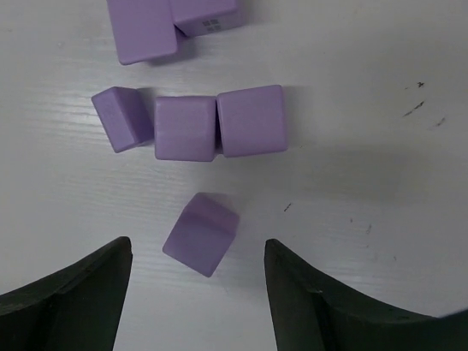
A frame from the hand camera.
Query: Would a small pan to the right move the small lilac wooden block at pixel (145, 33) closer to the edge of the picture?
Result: yes
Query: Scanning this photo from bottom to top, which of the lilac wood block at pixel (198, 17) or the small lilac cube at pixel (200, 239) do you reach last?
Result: the lilac wood block
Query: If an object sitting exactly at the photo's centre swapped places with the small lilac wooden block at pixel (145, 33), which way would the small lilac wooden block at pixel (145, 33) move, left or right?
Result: right
